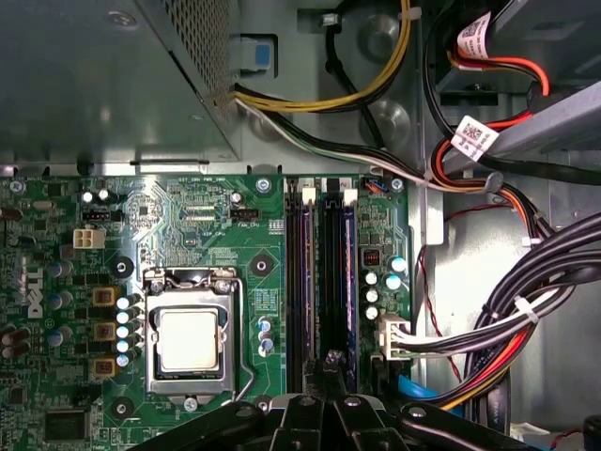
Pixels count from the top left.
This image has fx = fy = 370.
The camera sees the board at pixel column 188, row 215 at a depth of 0.202 metres.
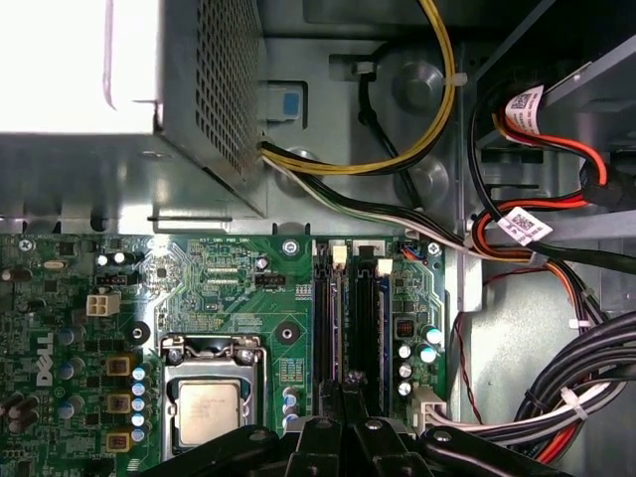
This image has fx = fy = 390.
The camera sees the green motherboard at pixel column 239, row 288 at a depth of 0.200 metres.
